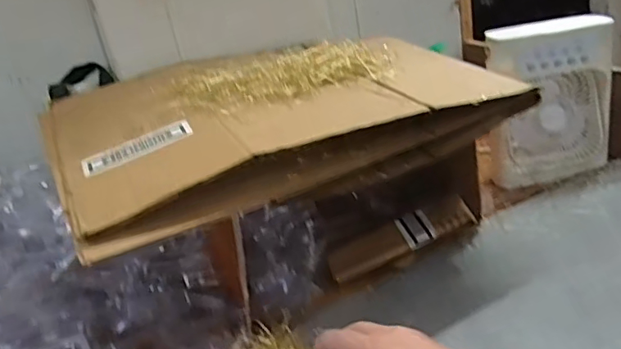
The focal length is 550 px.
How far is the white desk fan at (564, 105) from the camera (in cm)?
92.4
